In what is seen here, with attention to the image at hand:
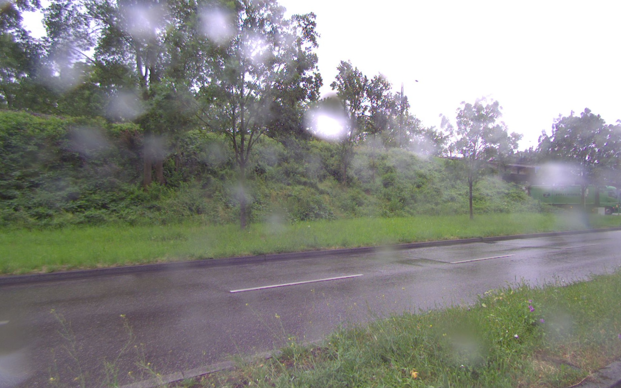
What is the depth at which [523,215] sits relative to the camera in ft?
79.0

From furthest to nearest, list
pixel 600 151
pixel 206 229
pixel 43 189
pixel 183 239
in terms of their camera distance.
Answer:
pixel 600 151 > pixel 43 189 > pixel 206 229 > pixel 183 239

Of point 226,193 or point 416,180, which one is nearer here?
point 226,193

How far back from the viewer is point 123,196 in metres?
15.5

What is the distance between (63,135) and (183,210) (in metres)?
8.86

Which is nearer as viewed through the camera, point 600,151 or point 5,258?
point 5,258

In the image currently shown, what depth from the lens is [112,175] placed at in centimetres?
1670

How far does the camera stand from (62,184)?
15573mm

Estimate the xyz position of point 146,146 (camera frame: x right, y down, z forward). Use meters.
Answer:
(-8.31, -2.31, 17.35)

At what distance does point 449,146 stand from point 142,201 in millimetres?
18017

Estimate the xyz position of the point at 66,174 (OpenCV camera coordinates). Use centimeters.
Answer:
(-1144, -87, 1611)

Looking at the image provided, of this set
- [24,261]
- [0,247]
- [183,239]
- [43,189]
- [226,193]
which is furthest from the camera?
[226,193]

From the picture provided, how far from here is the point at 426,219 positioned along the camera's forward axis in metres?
18.9

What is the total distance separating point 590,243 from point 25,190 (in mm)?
22623

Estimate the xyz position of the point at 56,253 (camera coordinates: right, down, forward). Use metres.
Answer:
(-5.86, 1.33, 7.95)

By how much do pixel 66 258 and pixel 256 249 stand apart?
4419mm

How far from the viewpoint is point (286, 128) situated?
12251 millimetres

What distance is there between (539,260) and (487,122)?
1409 centimetres

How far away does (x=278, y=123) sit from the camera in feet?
40.3

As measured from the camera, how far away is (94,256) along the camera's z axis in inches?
321

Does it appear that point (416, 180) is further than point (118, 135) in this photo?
Yes

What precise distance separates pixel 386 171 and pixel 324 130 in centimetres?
3643

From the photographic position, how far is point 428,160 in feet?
111
